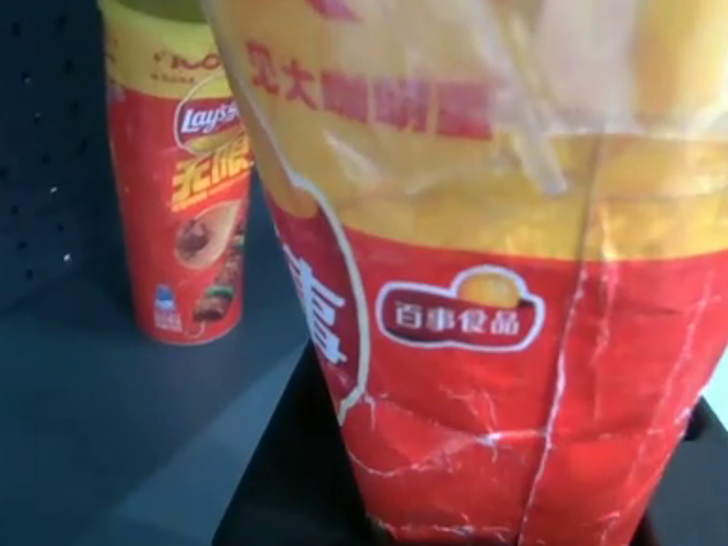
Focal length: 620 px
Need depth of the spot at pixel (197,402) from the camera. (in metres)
0.351 m.

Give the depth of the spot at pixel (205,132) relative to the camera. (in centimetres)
28.0 cm.

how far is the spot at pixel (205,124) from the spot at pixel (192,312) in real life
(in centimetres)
12.0 cm.

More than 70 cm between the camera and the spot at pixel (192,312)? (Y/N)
N.

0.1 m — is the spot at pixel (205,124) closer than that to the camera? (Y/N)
N.

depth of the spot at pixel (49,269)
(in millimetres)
373 mm.

